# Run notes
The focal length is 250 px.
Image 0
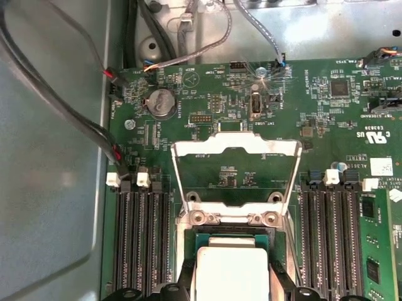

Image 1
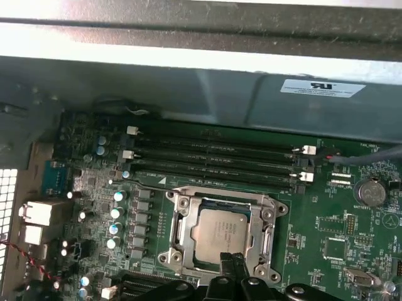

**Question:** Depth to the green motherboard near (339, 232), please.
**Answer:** 19.9 centimeters.

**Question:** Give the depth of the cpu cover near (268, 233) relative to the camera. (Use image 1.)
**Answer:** 19.8 centimeters.

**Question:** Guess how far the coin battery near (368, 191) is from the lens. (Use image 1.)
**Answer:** 19.2 centimeters.

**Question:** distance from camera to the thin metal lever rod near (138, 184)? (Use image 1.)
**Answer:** 21.5 centimeters.

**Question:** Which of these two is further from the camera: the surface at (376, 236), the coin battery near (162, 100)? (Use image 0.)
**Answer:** The coin battery near (162, 100).

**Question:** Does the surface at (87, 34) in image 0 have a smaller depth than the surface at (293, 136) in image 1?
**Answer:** Yes.

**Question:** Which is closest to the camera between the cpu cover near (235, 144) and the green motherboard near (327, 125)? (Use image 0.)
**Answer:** The cpu cover.

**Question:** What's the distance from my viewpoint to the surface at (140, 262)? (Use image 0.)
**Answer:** 16.6 centimeters.

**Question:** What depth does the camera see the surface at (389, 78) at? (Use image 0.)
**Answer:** 16.4 centimeters.

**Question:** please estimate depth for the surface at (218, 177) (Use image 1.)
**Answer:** 21.1 centimeters.

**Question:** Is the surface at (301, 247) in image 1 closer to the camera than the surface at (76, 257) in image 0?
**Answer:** No.

